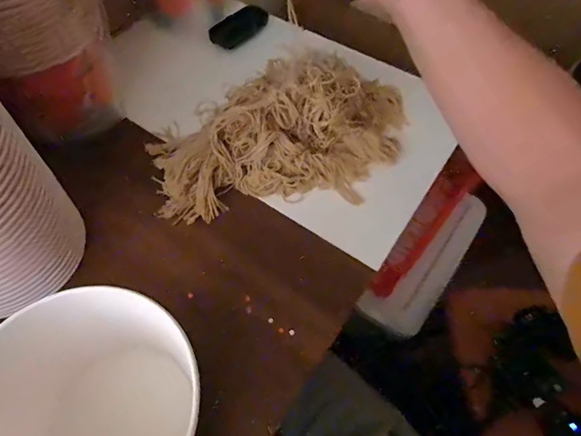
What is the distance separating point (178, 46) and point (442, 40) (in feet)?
1.557

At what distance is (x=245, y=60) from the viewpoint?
2.204ft

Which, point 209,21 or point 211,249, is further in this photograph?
point 209,21

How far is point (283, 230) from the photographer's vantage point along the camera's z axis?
469 millimetres

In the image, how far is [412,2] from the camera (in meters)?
0.300

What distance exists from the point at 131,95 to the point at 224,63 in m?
0.169

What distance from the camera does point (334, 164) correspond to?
1.675ft

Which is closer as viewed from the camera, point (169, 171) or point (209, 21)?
point (169, 171)

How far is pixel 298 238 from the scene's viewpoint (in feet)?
1.534

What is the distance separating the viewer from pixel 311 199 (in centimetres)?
49.1

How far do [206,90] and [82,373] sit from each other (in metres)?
0.507

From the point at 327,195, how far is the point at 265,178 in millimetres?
81

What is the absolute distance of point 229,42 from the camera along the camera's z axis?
25.72 inches

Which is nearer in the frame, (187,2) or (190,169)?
(190,169)

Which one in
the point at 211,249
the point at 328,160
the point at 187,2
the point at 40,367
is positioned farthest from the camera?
the point at 187,2

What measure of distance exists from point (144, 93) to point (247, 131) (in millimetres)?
278

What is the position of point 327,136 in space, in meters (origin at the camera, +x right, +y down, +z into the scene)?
(0.046, -0.105, 0.504)

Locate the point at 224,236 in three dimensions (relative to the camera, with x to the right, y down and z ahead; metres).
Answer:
(-0.079, 0.022, 0.455)

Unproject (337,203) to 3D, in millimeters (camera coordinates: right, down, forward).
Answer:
(58, -18, 494)

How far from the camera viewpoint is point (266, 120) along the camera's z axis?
1.549ft

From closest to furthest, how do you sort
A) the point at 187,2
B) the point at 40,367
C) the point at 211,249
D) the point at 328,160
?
the point at 40,367 → the point at 211,249 → the point at 328,160 → the point at 187,2

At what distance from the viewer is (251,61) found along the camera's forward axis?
67.3cm

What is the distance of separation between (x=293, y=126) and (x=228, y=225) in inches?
5.84
